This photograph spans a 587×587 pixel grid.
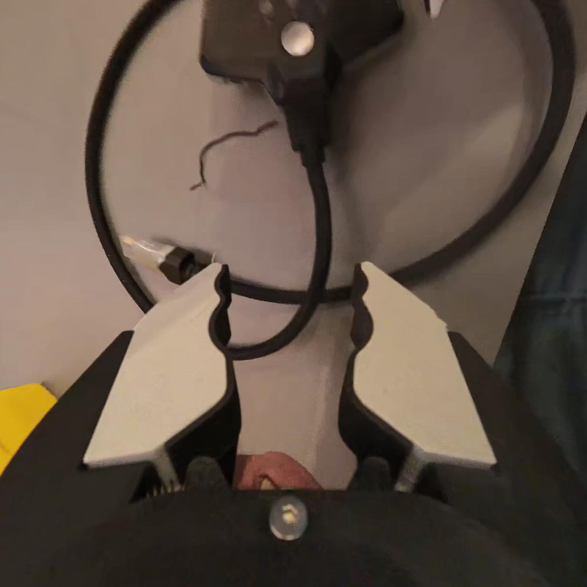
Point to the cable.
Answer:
(323,225)

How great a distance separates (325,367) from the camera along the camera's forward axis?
18.5 cm

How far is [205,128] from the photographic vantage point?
7.70 inches

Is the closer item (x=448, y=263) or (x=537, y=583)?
(x=537, y=583)

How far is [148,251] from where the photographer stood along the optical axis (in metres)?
0.190

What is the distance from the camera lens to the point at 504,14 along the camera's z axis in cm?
15.3

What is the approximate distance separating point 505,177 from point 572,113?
0.037m

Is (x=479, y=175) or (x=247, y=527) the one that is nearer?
(x=247, y=527)

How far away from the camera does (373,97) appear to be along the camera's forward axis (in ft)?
0.559

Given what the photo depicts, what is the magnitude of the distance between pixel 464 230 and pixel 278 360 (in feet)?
0.402

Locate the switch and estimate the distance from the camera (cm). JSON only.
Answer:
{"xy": [239, 35], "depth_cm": 15.7}

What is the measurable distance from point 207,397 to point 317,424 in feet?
0.435

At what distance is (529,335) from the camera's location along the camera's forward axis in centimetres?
19.0

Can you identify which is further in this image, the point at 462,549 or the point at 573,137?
the point at 573,137

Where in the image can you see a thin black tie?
(232,135)

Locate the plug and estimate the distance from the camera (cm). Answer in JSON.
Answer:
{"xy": [151, 251], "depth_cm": 18.9}

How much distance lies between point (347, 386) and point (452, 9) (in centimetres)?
19.2

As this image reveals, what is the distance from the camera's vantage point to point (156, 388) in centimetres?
7.3

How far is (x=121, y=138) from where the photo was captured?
0.211 metres

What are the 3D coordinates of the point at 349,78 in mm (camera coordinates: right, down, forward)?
(30, -115, 173)

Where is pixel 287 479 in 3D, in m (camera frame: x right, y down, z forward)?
(-0.004, 0.109, 0.189)
